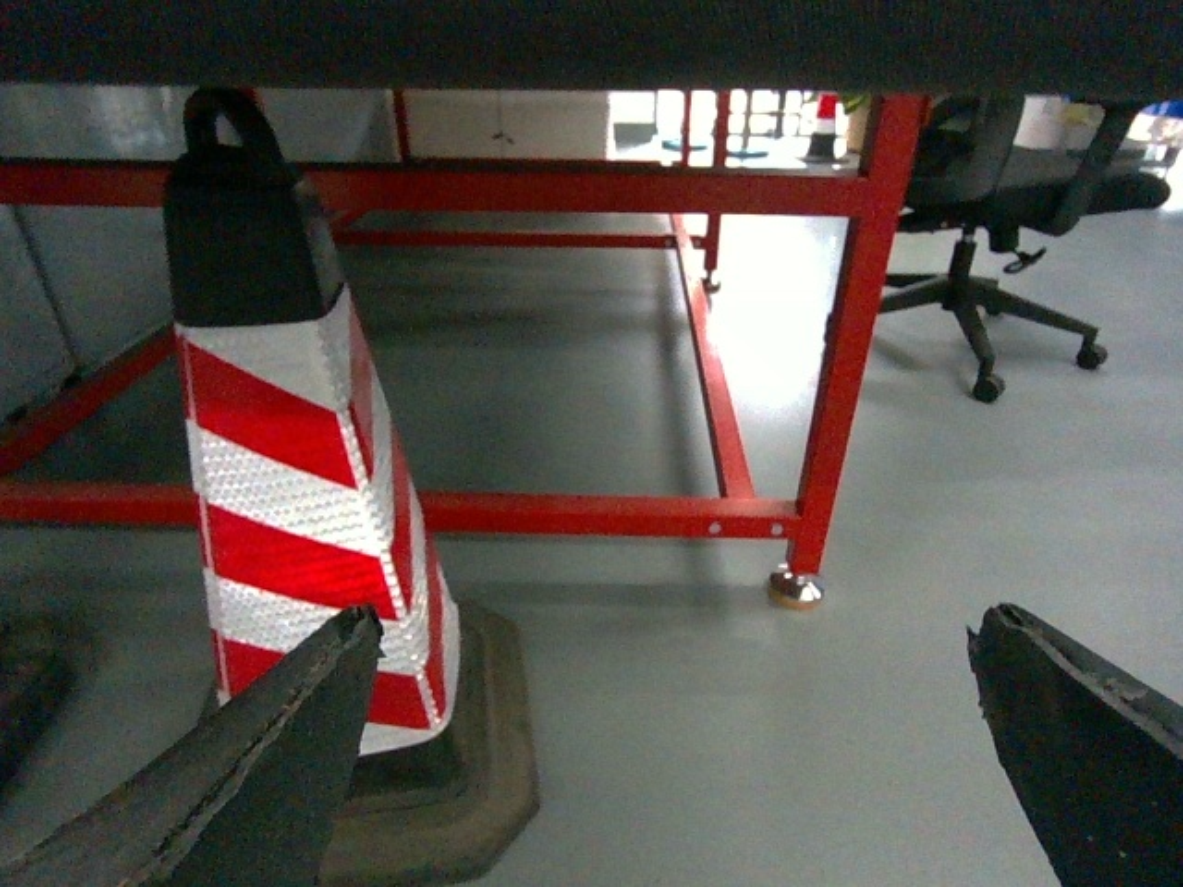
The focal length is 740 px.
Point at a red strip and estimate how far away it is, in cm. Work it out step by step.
Location: (241, 407)
Edges: (252, 450), (281, 390)
Span in pixels = sqrt((281 - 252)^2 + (450 - 390)^2) = 67 px
Real span: about 5.3 cm
Depth = focal length * real span / span in pixels = 740 * 5.3 / 67 = 58.5 cm
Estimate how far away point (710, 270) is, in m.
2.177
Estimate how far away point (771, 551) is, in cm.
113.0
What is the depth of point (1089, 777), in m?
0.080
